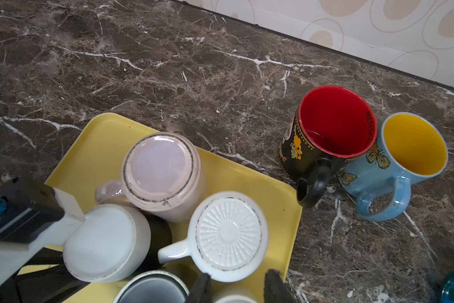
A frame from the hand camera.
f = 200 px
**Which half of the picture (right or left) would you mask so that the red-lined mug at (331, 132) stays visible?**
left

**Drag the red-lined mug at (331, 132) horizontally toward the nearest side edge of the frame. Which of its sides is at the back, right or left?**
left

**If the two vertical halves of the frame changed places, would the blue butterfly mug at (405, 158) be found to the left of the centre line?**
yes

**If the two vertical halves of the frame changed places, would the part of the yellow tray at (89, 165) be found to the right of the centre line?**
yes

